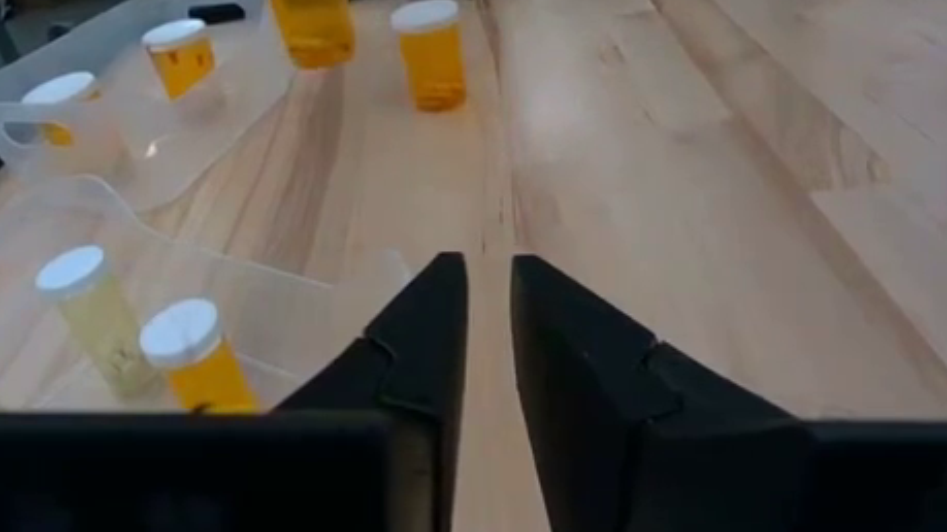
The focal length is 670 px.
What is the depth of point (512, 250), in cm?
33.0
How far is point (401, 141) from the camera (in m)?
0.439
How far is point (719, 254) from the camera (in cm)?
30.4
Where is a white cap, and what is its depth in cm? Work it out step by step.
Pixel: (178, 335)
Opposite edges: (145, 353), (217, 317)
Size in pixels = √((217 - 145)² + (353 - 317)²) = 80 px
True size ≈ 2.5 cm
Distance = focal length × true size / size in pixels = 670 × 2.5 / 80 = 20.9 cm
